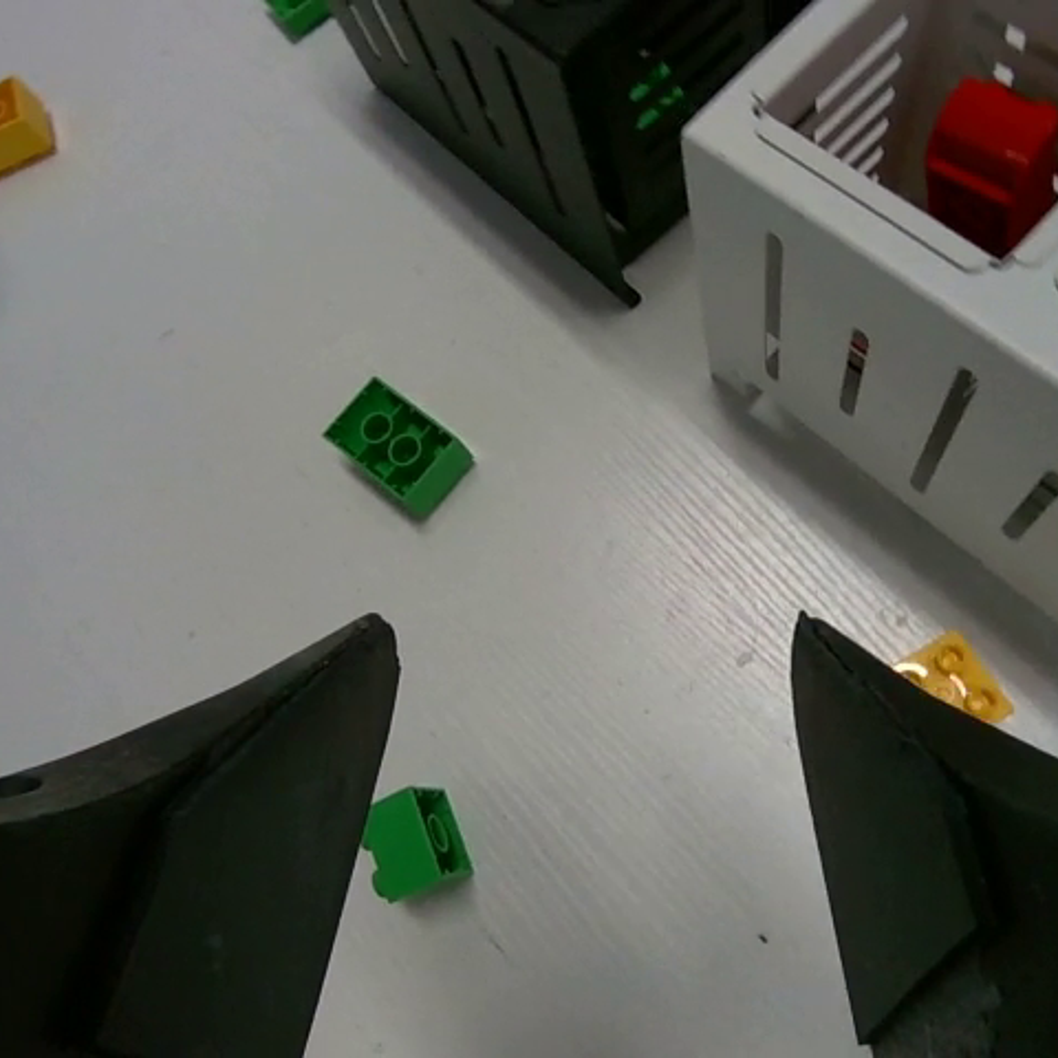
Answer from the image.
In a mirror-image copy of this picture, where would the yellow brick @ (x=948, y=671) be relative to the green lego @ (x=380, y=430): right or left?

Left.

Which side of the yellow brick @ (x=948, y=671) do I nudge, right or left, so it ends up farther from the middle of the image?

Left.

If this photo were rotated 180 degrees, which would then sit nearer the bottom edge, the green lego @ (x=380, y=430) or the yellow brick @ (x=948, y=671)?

The green lego.

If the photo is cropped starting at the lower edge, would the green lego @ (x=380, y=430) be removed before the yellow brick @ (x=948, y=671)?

No.

